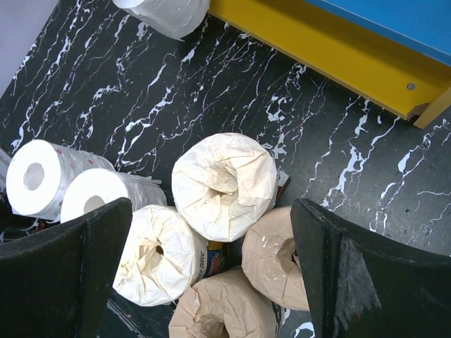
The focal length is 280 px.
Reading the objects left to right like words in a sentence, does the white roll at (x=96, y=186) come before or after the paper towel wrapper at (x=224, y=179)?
Before.
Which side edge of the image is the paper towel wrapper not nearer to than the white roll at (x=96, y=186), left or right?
Left.
